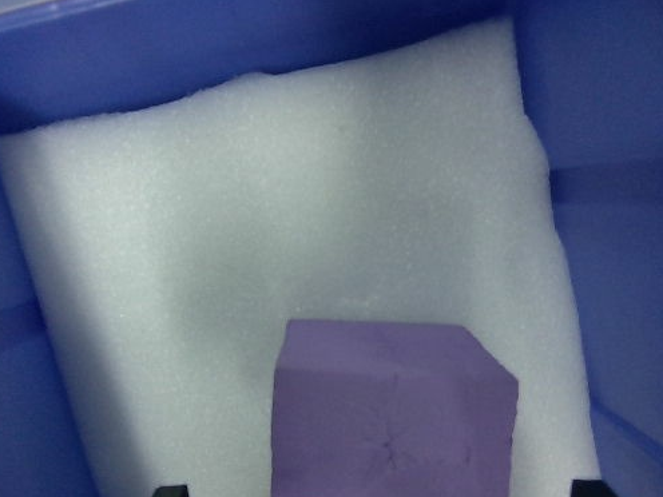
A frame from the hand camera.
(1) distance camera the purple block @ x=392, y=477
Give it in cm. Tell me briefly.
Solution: 15.0 cm.
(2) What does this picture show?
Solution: A purple block rests on a pale foam pad inside a blue container, with dark gripper tips just visible at the bottom edge.
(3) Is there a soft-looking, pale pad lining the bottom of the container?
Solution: Yes, a pale foam-like pad covers the bottom.
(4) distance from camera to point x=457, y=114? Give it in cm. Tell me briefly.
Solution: It's 19.9 cm away.
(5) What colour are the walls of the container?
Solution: Dark blue
